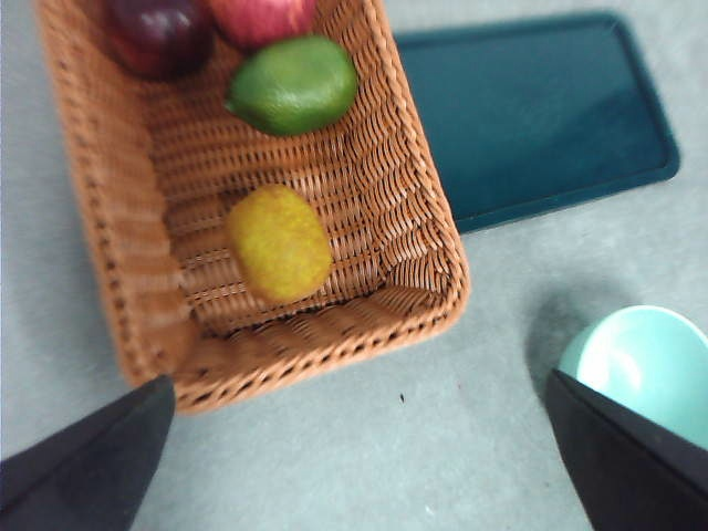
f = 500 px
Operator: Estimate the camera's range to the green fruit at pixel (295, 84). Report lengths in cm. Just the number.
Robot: 30.1
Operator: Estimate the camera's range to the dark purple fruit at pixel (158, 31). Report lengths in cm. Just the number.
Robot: 28.5
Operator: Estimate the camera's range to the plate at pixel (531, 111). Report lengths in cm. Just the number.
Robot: 41.3
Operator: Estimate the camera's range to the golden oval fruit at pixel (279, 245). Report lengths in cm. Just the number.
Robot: 27.9
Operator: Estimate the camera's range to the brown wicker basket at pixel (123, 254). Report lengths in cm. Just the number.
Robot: 25.8
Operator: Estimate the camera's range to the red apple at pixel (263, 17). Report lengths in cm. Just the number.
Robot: 29.9
